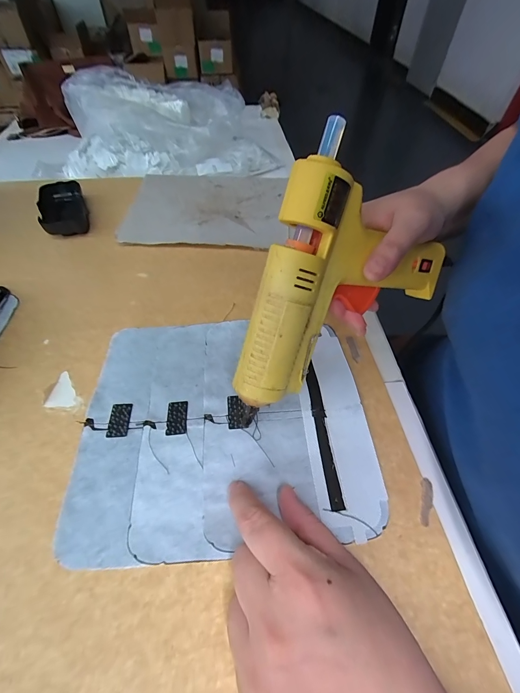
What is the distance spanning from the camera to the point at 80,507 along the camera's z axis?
213 mm

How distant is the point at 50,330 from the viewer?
31.3 cm

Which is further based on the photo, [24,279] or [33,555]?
[24,279]

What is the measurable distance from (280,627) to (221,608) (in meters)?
0.065

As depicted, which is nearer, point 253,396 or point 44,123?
point 253,396

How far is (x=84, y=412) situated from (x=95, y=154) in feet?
1.732

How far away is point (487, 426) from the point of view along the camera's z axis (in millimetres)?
196

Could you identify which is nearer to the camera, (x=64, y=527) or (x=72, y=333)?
(x=64, y=527)

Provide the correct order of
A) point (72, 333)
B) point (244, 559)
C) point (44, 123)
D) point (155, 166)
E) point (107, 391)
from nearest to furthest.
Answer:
point (244, 559), point (107, 391), point (72, 333), point (155, 166), point (44, 123)

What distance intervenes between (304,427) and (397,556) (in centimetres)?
10.1

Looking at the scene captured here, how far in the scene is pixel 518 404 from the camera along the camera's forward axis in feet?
0.585

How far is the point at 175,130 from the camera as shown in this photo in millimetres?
573

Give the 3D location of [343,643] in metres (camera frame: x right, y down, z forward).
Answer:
(0.036, 0.128, 0.132)

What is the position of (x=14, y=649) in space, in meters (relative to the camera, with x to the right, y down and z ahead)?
(-0.135, 0.166, 0.169)

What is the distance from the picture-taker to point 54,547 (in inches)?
7.78

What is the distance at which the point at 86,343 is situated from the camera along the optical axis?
30.3cm

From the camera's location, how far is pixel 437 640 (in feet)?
0.576

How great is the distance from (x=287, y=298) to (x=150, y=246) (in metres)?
0.268

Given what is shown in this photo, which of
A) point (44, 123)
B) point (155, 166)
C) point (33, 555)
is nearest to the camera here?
point (33, 555)

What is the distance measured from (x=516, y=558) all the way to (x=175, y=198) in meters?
0.515

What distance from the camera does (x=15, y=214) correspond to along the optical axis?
0.437 meters

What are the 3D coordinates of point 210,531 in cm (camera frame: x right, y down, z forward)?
(-3.2, 12.1, 20.0)

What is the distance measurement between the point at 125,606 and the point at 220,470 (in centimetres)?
9.2
